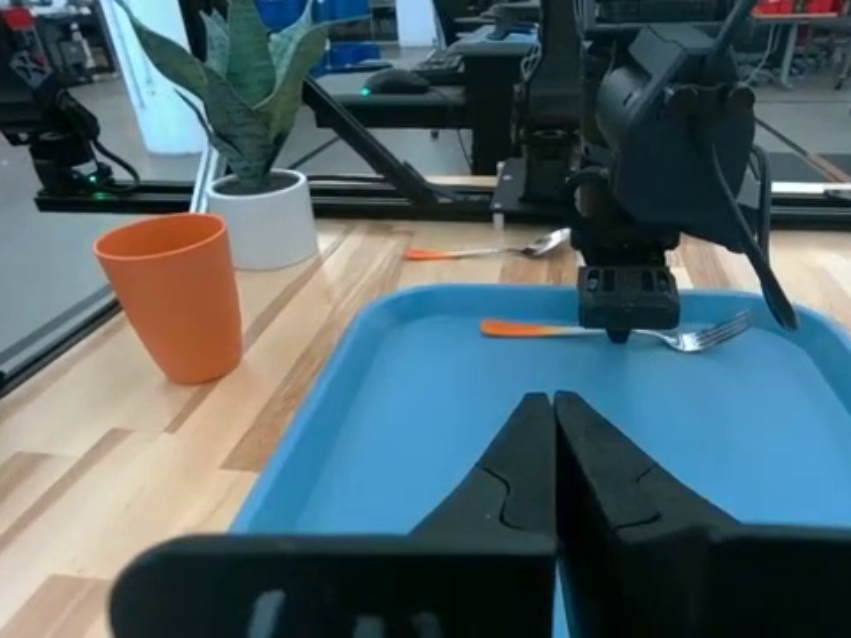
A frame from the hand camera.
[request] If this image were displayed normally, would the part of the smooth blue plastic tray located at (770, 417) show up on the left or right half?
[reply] right
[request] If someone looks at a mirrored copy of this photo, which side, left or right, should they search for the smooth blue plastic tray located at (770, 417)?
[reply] left
